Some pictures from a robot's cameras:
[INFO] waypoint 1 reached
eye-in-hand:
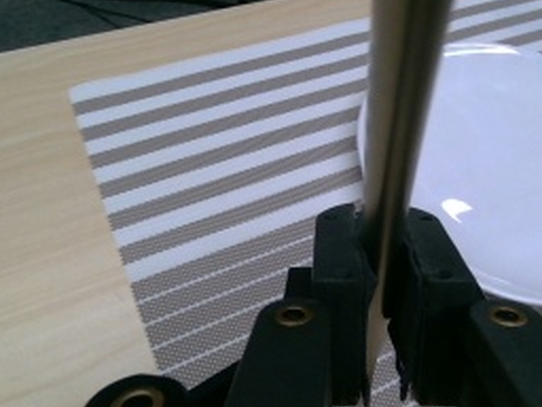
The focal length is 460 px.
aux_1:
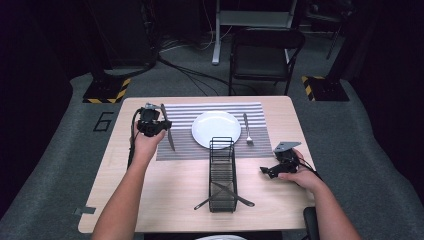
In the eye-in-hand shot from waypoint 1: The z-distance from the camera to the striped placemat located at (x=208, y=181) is 28.0 cm.
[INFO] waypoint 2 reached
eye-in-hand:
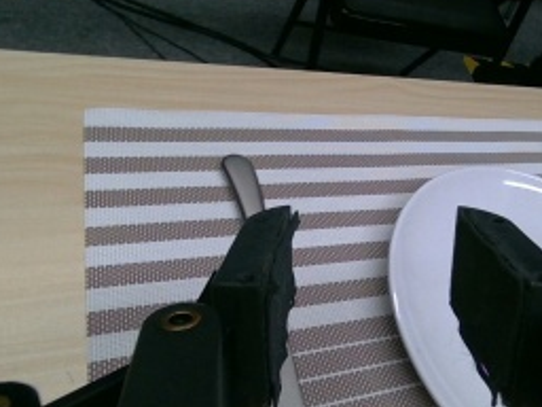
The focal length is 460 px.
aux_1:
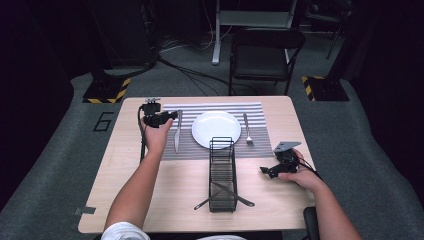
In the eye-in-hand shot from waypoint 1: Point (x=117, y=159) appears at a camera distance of 29.1 cm.
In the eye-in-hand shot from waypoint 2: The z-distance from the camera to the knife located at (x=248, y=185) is 26.8 cm.
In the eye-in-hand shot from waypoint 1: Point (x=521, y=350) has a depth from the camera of 5.9 cm.
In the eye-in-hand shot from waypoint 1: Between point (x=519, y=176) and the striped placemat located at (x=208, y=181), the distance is 19.2 cm.
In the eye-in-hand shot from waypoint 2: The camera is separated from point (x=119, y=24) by 138.7 cm.
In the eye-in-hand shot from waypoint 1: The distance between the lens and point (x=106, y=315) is 23.8 cm.
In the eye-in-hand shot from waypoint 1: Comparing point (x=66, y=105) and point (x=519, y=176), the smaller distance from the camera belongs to point (x=519, y=176).
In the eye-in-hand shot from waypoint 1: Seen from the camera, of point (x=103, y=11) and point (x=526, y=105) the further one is point (x=103, y=11).
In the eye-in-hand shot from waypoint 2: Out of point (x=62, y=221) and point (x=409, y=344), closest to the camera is point (x=409, y=344).
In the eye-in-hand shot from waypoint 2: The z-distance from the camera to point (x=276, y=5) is 159.9 cm.
